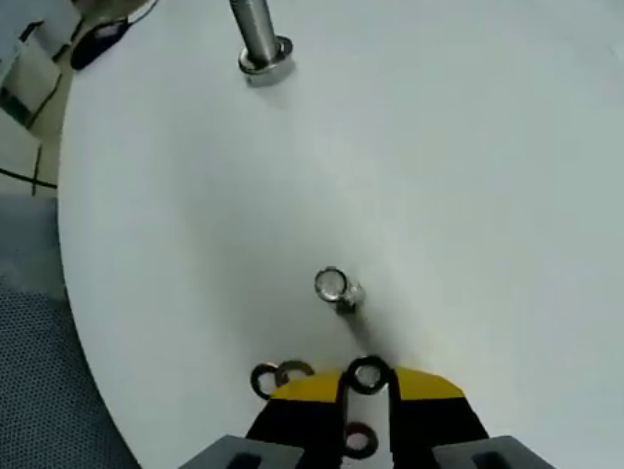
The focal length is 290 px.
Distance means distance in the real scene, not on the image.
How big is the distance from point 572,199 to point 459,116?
0.284 ft

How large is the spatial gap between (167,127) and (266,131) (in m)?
0.082

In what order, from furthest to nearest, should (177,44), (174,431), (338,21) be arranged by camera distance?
(177,44) > (338,21) > (174,431)

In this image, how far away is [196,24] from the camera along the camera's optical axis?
0.724 ft

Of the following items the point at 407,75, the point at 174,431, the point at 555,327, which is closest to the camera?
the point at 555,327

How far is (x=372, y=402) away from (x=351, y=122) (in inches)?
5.71

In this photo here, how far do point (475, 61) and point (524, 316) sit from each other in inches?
6.77

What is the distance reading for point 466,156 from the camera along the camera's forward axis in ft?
0.451

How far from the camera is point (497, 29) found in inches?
6.43

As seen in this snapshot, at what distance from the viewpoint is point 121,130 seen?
0.632ft

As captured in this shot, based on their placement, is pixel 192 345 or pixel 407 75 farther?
pixel 407 75

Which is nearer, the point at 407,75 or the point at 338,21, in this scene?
the point at 407,75

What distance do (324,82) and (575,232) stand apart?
178 millimetres

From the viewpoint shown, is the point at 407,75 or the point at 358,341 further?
the point at 407,75

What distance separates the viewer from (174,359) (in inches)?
5.35

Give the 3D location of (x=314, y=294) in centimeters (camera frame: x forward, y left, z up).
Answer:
(13.2, -0.1, -2.8)

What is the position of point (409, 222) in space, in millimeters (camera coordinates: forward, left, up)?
(133, -47, 6)

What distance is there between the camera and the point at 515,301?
4.47 inches

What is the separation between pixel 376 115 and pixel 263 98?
7.2cm

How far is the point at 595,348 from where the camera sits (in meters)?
0.094

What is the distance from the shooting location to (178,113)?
0.596 ft

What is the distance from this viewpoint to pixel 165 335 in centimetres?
14.0

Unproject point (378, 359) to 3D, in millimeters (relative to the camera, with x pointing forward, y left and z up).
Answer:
(118, -28, -55)
